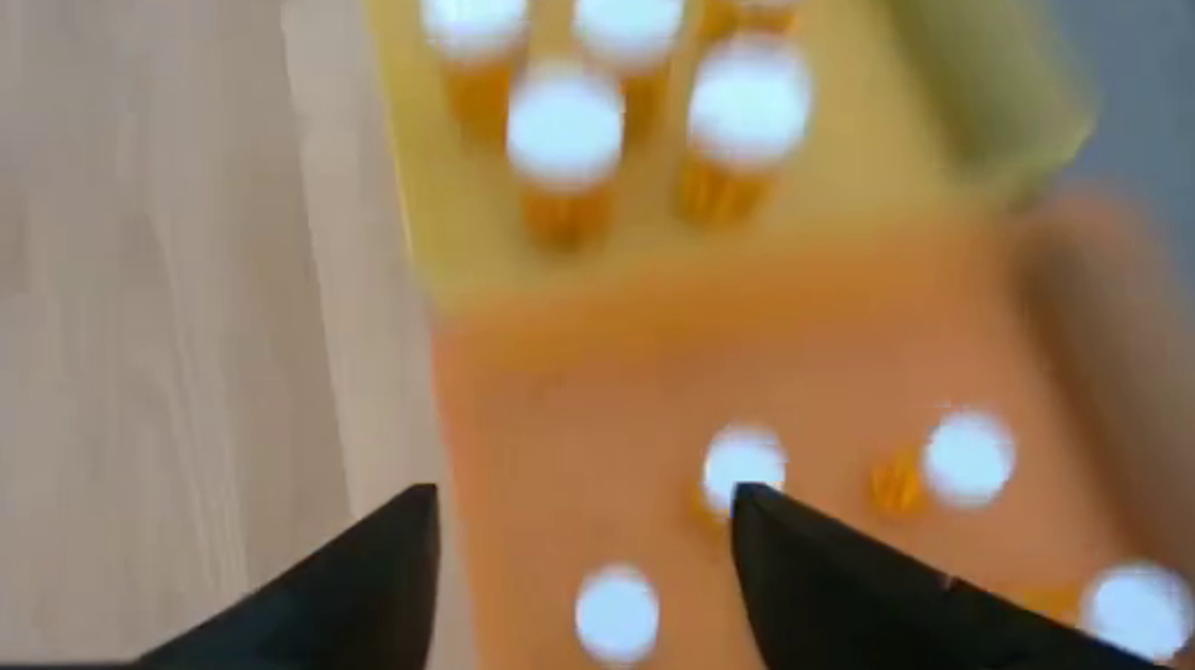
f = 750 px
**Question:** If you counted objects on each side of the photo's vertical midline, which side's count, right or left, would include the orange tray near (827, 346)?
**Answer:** Right.

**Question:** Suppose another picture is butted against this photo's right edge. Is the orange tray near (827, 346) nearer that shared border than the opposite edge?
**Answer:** Yes.

